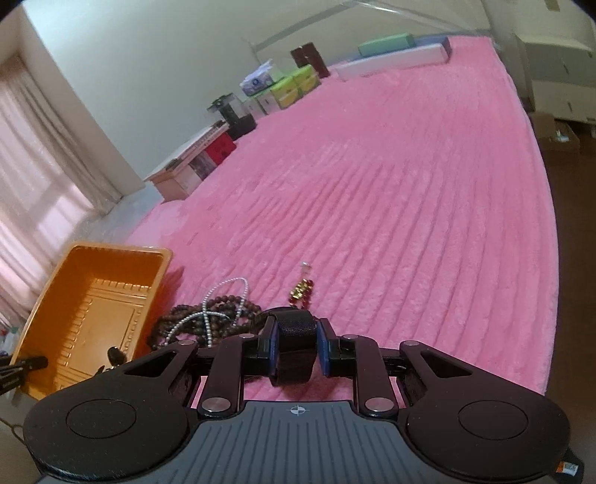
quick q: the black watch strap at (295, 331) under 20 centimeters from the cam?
Yes.
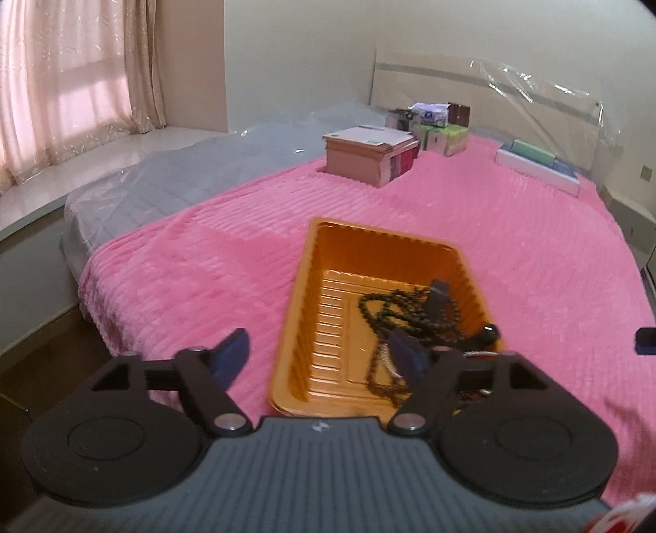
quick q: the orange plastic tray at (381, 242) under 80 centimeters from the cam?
Yes.
